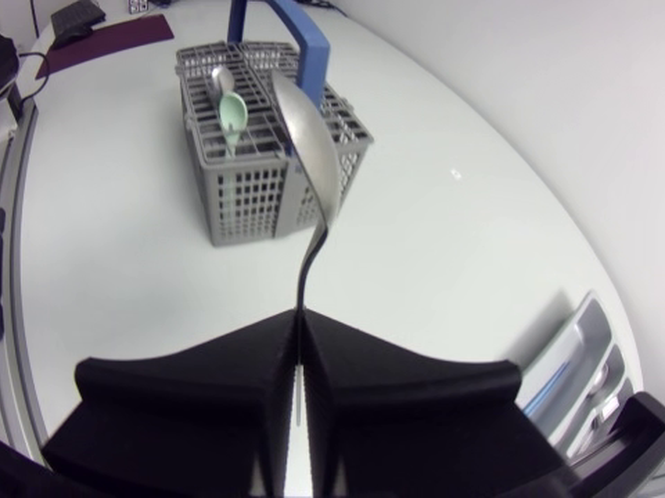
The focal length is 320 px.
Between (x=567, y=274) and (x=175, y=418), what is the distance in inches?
22.96

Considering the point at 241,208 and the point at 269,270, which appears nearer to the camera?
the point at 241,208

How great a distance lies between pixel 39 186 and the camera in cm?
27.3

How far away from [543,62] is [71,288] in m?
0.850

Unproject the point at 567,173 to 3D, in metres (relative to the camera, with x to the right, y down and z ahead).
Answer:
(0.507, -0.150, 0.522)

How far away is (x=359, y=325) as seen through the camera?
30.1 centimetres

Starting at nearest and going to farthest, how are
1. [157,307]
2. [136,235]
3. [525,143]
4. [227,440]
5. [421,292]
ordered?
[227,440], [157,307], [136,235], [421,292], [525,143]

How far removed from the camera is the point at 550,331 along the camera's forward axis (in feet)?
1.180

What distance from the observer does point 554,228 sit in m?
0.488

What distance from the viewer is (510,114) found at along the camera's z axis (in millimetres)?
585

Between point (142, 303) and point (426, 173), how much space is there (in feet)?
1.348

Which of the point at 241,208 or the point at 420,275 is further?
the point at 420,275

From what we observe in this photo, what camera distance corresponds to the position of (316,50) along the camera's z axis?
0.164 m

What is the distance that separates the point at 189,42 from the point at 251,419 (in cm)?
74.6

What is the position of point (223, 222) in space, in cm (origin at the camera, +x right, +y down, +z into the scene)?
(-9.7, -2.4, 26.9)

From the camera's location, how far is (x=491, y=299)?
0.360 meters

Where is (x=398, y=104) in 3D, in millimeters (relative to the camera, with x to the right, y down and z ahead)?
(131, -274, 549)

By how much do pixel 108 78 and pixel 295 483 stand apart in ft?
2.223

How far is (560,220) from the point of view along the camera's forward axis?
510mm

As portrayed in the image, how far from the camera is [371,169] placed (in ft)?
1.395

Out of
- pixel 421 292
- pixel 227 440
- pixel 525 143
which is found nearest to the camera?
pixel 227 440

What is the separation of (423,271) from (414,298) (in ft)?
0.123

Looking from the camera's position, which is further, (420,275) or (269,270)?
(420,275)
